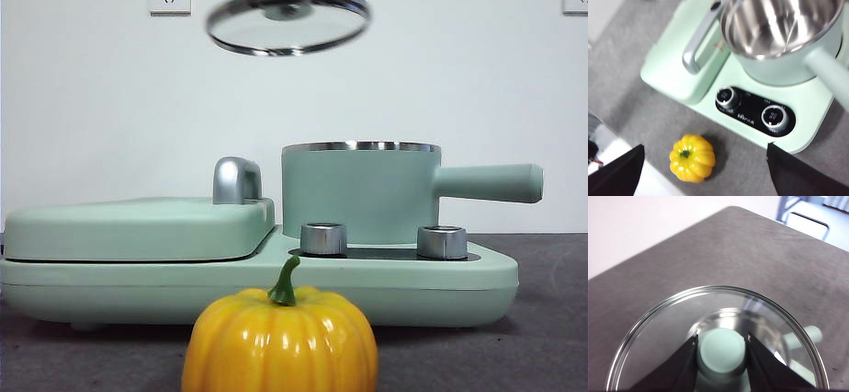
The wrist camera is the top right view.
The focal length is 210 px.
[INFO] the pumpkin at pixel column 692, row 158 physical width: 84 mm.
